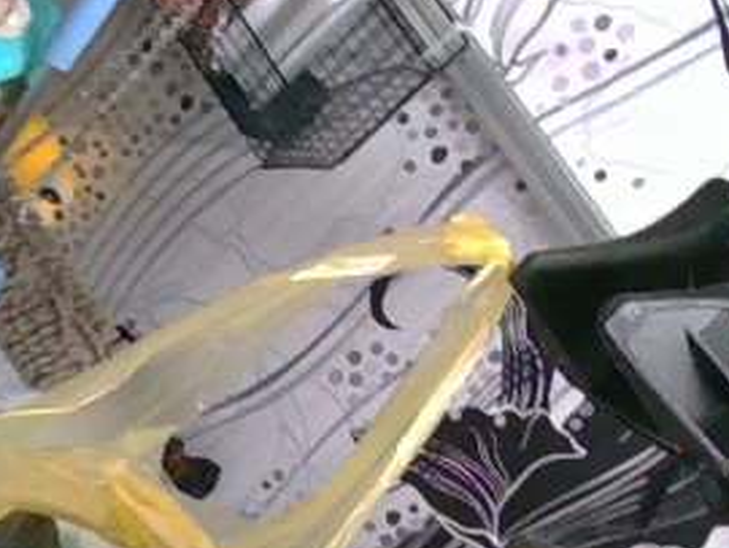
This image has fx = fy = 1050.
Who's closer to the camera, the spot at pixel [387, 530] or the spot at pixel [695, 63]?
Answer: Pretty sure it's the spot at pixel [695, 63].
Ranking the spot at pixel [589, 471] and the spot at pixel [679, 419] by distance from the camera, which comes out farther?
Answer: The spot at pixel [589, 471] lies farther out.
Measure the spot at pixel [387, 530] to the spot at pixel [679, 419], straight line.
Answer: Best guess: 66.8 cm.
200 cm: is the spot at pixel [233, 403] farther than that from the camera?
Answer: no
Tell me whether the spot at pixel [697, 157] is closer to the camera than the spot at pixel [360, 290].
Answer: yes
